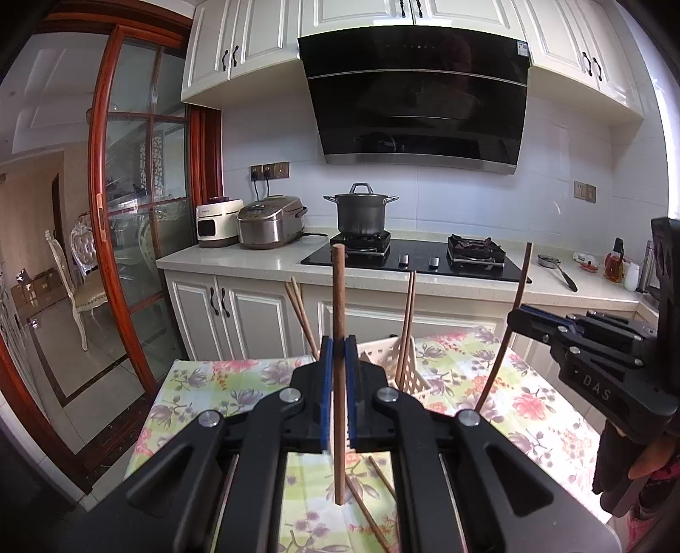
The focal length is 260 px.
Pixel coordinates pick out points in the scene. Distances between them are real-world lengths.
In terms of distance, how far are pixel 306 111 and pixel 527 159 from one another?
3.854 feet

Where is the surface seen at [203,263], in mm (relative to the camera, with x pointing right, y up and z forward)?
(-555, 68, 979)

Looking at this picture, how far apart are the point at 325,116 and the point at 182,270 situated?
926mm

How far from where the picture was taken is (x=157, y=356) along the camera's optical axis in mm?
1226

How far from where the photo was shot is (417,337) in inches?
31.99

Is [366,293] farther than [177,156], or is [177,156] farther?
[177,156]

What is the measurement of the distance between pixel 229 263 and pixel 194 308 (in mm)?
349

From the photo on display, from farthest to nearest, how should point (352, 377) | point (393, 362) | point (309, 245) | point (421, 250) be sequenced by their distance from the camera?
point (309, 245), point (421, 250), point (393, 362), point (352, 377)

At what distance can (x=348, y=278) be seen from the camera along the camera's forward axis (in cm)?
79.0

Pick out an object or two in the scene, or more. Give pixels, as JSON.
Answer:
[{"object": "brown wooden chopstick", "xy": [338, 323]}]

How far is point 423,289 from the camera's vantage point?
0.73 m

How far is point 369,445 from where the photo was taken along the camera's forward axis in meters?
0.07

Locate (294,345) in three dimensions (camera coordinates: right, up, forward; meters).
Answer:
(-0.172, -0.252, 0.986)

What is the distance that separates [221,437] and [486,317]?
0.83 m

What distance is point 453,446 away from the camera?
63mm

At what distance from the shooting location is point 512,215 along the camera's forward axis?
3.528 feet

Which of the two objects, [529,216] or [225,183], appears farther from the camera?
[225,183]

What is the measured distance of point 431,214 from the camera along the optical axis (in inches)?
47.44
